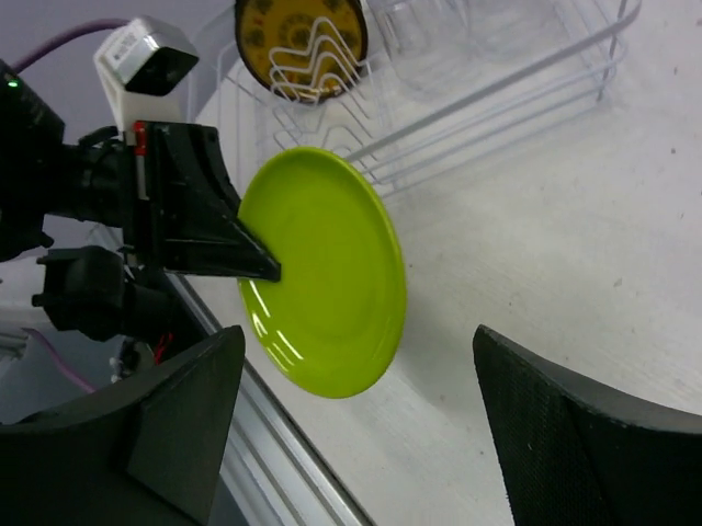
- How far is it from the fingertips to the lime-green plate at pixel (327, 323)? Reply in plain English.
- Estimated at 125 mm.
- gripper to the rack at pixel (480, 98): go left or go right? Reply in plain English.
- Looks like right.
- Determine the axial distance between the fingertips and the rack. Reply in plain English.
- Approx. 320 mm.
